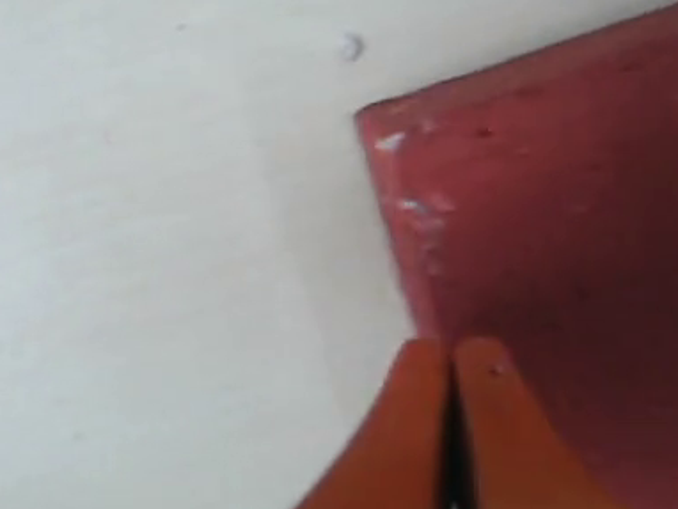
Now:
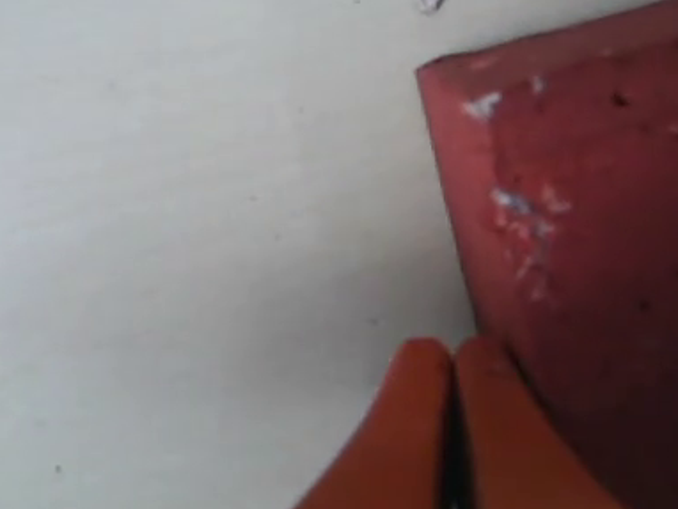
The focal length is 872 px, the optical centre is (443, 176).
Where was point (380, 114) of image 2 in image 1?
[322, 140]
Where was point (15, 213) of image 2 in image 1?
[50, 238]
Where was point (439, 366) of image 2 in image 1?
on the gripper
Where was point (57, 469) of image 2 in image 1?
[96, 432]
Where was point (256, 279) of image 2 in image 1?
[238, 274]
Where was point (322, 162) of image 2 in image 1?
[281, 180]
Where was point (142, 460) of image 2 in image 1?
[161, 420]
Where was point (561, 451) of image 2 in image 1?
on the gripper
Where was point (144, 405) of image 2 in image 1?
[159, 378]
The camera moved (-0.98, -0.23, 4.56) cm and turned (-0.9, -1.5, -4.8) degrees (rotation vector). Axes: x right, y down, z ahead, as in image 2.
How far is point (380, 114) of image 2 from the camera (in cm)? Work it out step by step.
In image 1: (322, 140)
Lens distortion: small
With the camera's turn undone = (322, 140) rotated by (0.9, 1.5, 4.8) degrees = (349, 117)
Disparity in x = 349 − 380 = -31 px
Pixels from centre = 349 − 443 = -94 px
Depth = (focal length × move right − pixels from centre × move ahead) / disparity = (872 × (-0.98) − (-94) × 4.56) / (-31) = (-854.56 − (-428.64)) / (-31) = -425.92 / (-31) = 13.7 cm
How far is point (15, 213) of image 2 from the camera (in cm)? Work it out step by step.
In image 1: (50, 238)
Lens distortion: small
With the camera's turn undone = (50, 238) rotated by (0.9, 1.5, 4.8) degrees = (74, 192)
Disparity in x = 74 − 15 = 59 px
Pixels from centre = 74 − 443 = -369 px
Depth = (focal length × move right − pixels from centre × move ahead) / disparity = (872 × (-0.98) − (-369) × 4.56) / 59 = (-854.56 − (-1682.64)) / 59 = 828.08 / 59 = 14.0 cm
